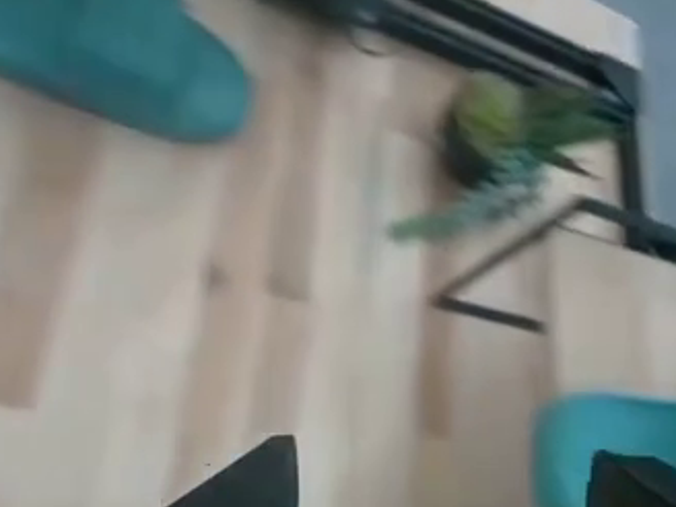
<question>Please report the left/right offset of the teal slide seen at column 83, row 34 from the gripper. Answer in meters. Roughly is fine. Format: JSON Positive means right.</question>
<answer>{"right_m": -0.21}</answer>
<question>In the wrist camera, up or down from the end effector centerline, how far is the teal slide seen at column 83, row 34? Answer in meters. Roughly is fine. Format: JSON Count down as positive.</question>
<answer>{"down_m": -0.09}</answer>
<question>How much more forward travel do the fingers need to be level with the teal slide seen at column 83, row 34? Answer in meters. Roughly is fine. Format: JSON</question>
<answer>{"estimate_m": 0.39}</answer>
